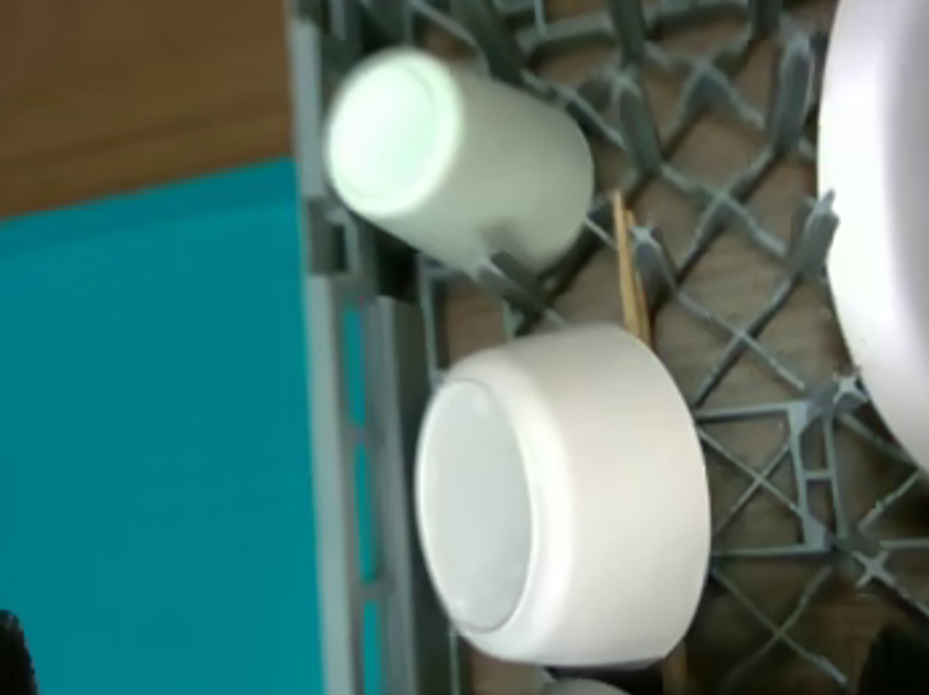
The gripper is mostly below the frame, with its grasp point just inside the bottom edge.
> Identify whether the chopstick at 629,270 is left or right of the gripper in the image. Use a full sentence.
Relative to the gripper, the chopstick at 629,270 is on the right.
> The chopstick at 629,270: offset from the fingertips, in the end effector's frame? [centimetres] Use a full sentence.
Shift 7.0 cm to the right, 4.1 cm down and 24.3 cm forward.
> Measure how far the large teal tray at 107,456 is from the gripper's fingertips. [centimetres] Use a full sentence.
The large teal tray at 107,456 lies roughly 38.1 cm from the fingertips.
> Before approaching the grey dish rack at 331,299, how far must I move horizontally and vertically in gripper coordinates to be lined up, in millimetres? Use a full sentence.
The gripper should go 40 mm to the left and 39 mm down.
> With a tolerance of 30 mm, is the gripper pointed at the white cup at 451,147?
Yes
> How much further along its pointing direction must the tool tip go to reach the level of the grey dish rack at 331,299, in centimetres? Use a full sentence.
Along the gripper's pointing direction, the grey dish rack at 331,299 lies ahead of the fingertips by 20.7 cm.
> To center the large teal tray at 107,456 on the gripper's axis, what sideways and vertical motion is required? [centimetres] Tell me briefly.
Move 17.1 cm to the left and 16.1 cm down.
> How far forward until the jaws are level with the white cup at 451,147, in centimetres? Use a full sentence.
Looking down the gripper's axis, the fingertips are behind the white cup at 451,147 by 20.9 cm.
